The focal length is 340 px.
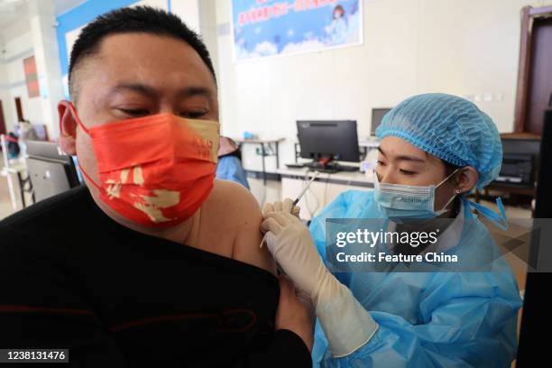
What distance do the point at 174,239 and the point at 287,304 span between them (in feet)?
0.91

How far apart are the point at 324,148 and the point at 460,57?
2.50 meters

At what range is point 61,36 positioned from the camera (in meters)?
8.82

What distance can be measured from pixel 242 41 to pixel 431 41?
10.2 ft

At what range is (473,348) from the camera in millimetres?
782

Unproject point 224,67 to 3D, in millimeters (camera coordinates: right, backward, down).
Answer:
(-977, -6387, -2201)

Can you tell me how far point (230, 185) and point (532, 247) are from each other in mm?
626

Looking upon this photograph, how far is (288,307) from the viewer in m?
0.72

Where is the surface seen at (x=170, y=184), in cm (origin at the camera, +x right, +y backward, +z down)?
(-17, -56, 0)

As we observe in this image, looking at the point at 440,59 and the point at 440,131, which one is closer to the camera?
the point at 440,131

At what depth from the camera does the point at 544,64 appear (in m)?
3.99

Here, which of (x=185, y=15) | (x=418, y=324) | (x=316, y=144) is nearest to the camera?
(x=418, y=324)

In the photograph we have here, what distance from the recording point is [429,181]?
3.38 feet

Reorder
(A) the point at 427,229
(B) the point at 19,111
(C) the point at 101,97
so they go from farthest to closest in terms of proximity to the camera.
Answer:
1. (B) the point at 19,111
2. (A) the point at 427,229
3. (C) the point at 101,97

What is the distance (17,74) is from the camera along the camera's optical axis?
11.3 metres

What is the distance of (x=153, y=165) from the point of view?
0.56 m

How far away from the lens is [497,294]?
0.82 m

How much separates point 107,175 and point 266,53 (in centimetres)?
566

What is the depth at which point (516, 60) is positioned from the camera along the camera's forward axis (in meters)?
3.92

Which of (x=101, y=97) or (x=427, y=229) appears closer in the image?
(x=101, y=97)

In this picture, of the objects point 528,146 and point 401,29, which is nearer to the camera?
point 528,146

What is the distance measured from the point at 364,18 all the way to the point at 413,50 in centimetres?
86

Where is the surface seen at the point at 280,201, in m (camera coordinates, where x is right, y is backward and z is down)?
(0.01, -1.01, 0.05)
